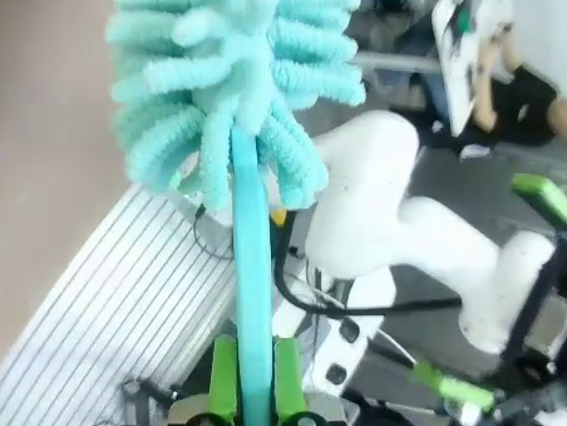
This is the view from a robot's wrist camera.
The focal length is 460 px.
Please report the distance between the lens and the spot at (440, 15). 1.463 m
Please tell me the depth of the spot at (483, 185) as seen from the camera. 3.056 m
How far away does the spot at (424, 270) sit from the point where this was shot? 0.698 m
Can you tell how far the spot at (259, 323) is from the camera? 0.117 m
At what distance from the camera does the spot at (267, 387) appear? 0.119 m
So how much further back is the spot at (494, 21) than the spot at (501, 411), then? 1.705 m
What's the 3D distance the spot at (424, 270) to the spot at (483, 185)? 2.668 m
